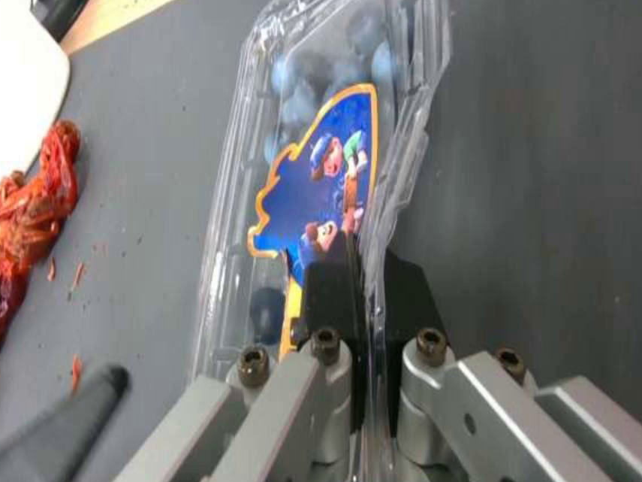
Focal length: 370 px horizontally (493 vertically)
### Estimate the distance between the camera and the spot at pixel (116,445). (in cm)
20.8 cm.

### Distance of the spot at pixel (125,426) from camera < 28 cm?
Yes.

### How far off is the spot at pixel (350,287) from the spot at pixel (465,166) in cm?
7.8 cm.

